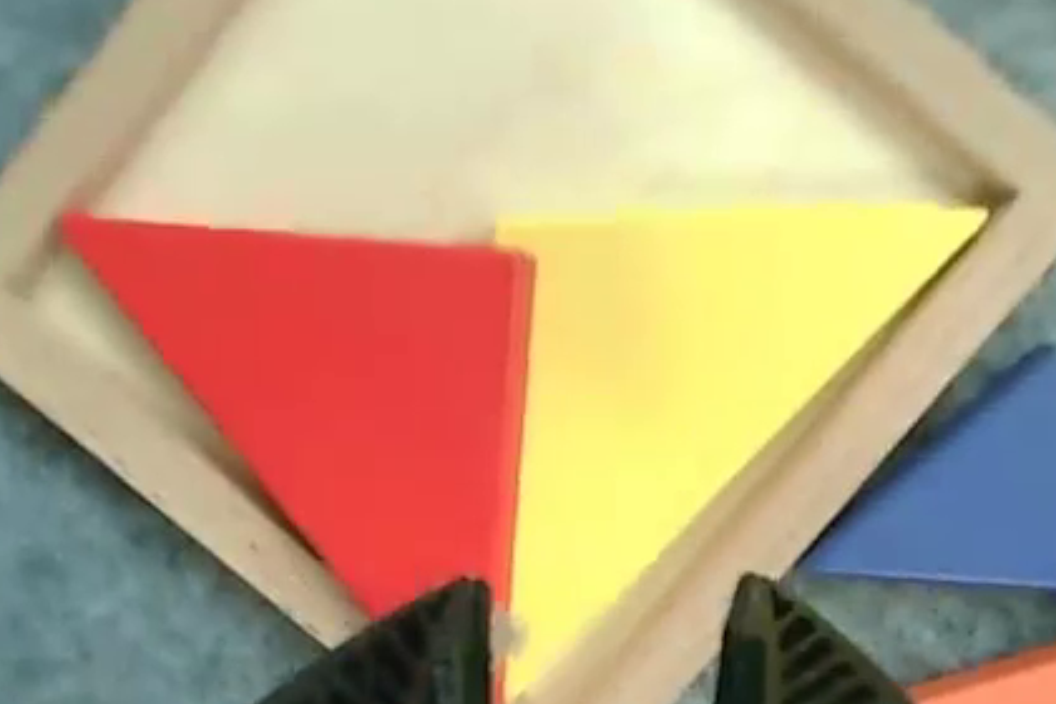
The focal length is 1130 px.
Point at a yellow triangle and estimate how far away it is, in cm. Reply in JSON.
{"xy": [690, 330], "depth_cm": 15.7}
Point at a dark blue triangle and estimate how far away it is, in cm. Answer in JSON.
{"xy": [1042, 489], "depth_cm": 15.9}
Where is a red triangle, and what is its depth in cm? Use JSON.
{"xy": [353, 363], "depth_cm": 16.0}
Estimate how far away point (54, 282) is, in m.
0.166
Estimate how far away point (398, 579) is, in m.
0.161
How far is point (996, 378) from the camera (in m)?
0.164
